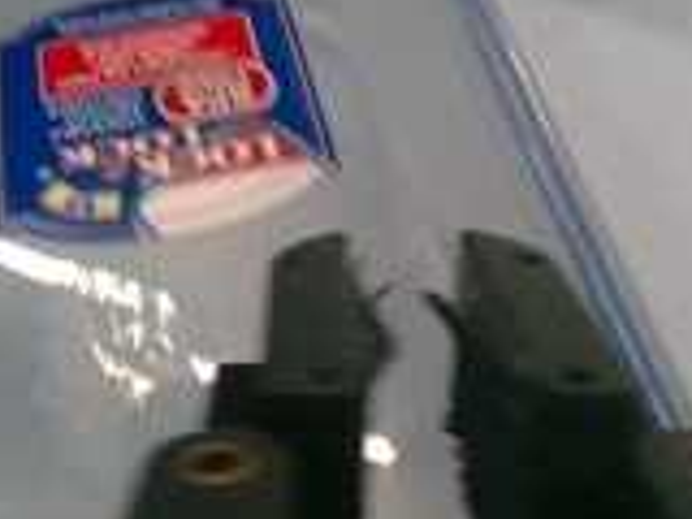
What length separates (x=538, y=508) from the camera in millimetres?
76

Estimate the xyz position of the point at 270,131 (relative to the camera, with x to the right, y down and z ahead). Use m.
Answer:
(-0.012, -0.021, 0.153)

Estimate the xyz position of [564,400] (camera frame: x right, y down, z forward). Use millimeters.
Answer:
(17, 11, 75)

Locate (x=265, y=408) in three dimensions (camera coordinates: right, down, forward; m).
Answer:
(-0.007, 0.012, 0.077)

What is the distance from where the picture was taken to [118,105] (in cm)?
15.5

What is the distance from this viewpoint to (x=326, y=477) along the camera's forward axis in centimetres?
7.8

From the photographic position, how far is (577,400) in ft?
0.246

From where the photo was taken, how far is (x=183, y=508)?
0.065m

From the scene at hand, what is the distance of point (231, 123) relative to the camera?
153 mm

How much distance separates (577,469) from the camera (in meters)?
0.076

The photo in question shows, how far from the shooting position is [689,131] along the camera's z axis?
245mm

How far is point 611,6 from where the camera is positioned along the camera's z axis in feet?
0.893
